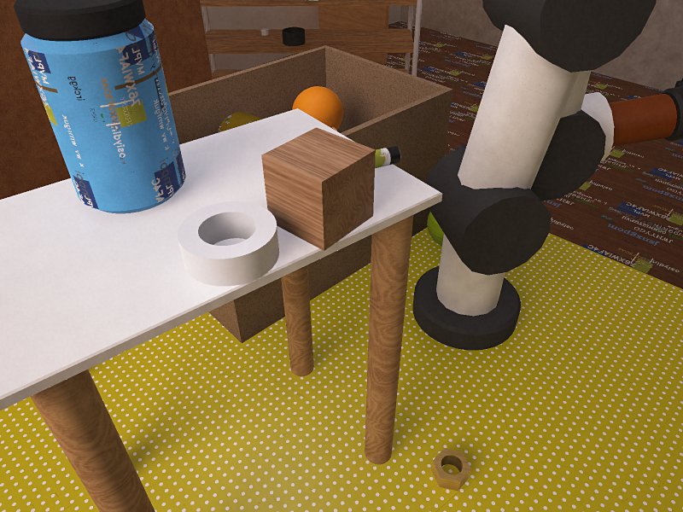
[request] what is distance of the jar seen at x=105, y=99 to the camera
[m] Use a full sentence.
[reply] The camera sees the jar seen at x=105, y=99 at a depth of 0.291 m.
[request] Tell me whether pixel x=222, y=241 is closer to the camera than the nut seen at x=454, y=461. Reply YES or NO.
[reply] YES.
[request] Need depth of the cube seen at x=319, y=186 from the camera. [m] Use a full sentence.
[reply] Seen from the camera, the cube seen at x=319, y=186 lies at a depth of 0.284 m.
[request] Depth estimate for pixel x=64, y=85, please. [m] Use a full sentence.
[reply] By my estimate, pixel x=64, y=85 is 0.284 m from the camera.
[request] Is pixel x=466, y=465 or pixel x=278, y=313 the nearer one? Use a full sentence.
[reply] From the camera's viewpoint, the closer of pixel x=466, y=465 and pixel x=278, y=313 is pixel x=466, y=465.
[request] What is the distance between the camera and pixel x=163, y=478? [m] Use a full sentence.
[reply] The depth of pixel x=163, y=478 is 0.532 m.
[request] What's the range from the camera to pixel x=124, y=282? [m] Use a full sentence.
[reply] The range from the camera to pixel x=124, y=282 is 0.291 m.
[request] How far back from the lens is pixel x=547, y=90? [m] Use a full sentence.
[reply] Looking through the camera, pixel x=547, y=90 is about 0.482 m away.
